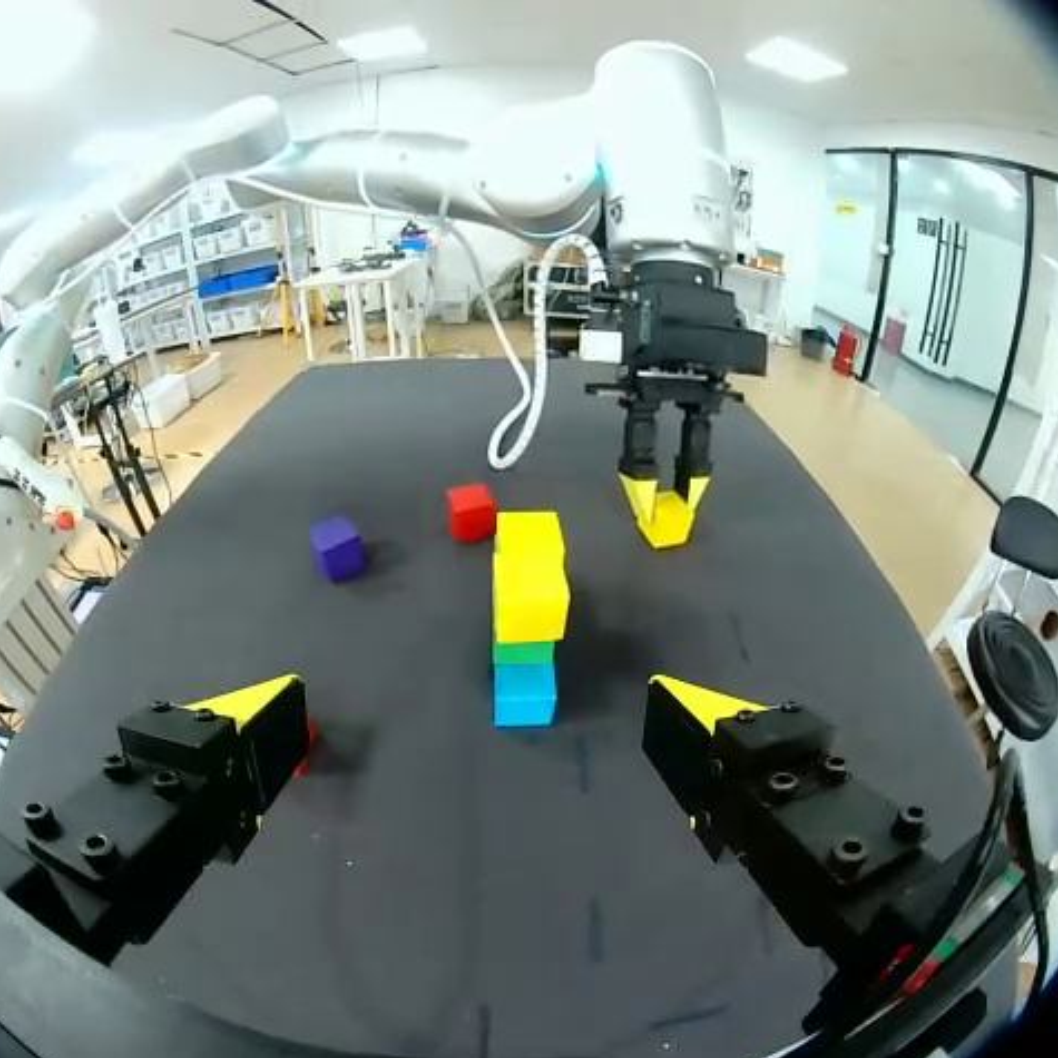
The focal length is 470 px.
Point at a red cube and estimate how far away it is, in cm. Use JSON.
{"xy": [471, 502], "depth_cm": 35.1}
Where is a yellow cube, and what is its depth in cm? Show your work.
Pixel: (531, 584)
Endpoints: (531, 555), (531, 642)
Size in the image = 642 − 555 = 87 px
Real size ≈ 3.9 cm
Distance from the camera = focal length × real size ÷ size in the image = 470 × 3.9 ÷ 87 = 21.1 cm
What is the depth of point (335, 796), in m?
0.196
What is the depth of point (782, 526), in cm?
37.1
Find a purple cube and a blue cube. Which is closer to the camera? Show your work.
Purple cube: at (337, 544), depth ≈ 31.0 cm
Blue cube: at (526, 689), depth ≈ 22.2 cm
Depths: 22.2 < 31.0
Closer to the camera: blue cube
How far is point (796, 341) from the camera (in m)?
3.866
